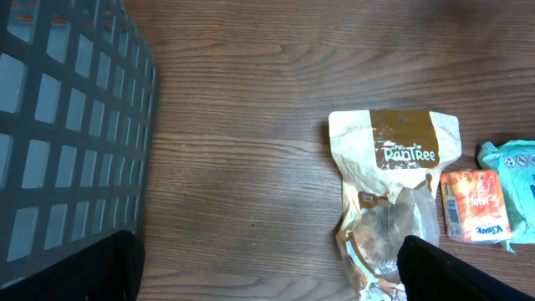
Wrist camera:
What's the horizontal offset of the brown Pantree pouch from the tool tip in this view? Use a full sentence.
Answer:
Measured left/right from the fingertips, the brown Pantree pouch sits 128 millimeters right.
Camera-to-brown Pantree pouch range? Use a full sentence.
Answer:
The distance from the camera to the brown Pantree pouch is 274 millimeters.
